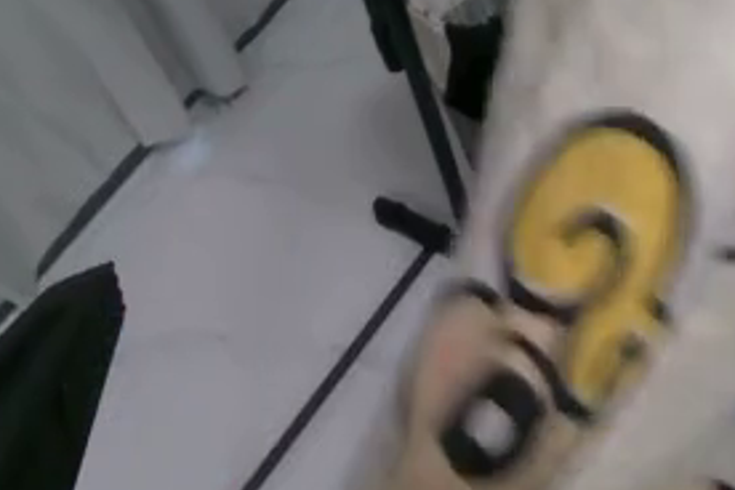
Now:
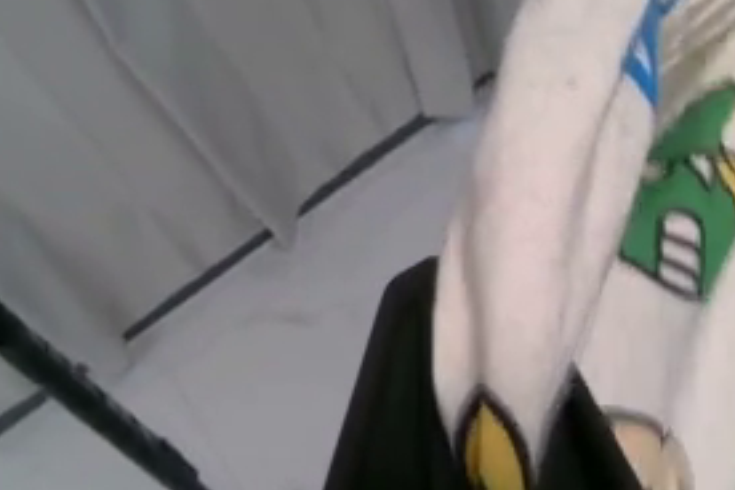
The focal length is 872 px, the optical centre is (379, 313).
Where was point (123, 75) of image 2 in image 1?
out of view
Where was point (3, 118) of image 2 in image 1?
out of view
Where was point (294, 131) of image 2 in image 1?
[9, 194]
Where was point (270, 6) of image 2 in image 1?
out of view
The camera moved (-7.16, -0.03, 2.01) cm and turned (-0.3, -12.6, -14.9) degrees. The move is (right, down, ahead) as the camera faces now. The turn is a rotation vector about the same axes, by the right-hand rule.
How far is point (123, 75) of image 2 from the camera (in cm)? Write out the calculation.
Same point in image 1: out of view, so can't triangulate
Depth by eye ≈ 132.6 cm
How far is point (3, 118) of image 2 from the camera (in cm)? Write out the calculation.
Same point in image 1: out of view, so can't triangulate
Depth by eye ≈ 126.8 cm
